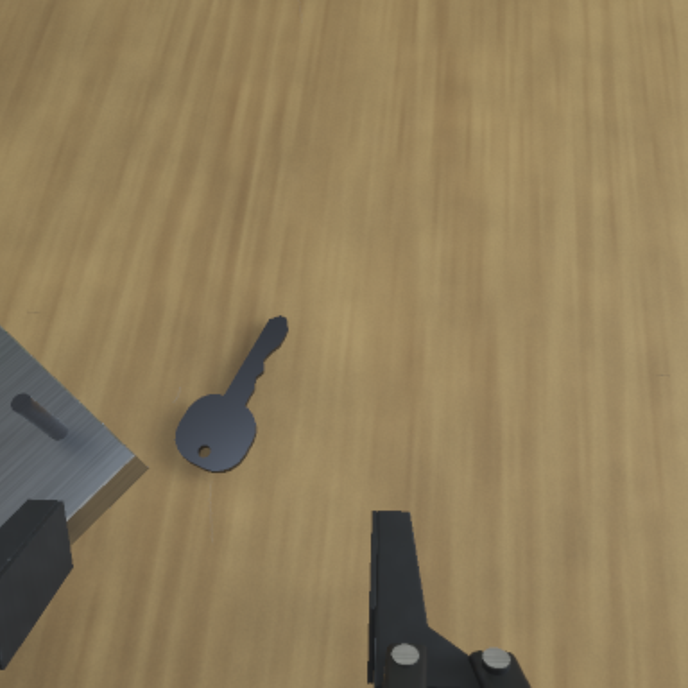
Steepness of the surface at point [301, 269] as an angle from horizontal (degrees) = 0
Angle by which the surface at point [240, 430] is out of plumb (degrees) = 90
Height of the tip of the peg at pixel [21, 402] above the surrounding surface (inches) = 1.0
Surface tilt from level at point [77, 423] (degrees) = 1
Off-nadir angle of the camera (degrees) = 23
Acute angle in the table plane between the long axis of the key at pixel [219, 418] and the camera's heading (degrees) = 24
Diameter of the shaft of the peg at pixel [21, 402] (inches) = 0.2
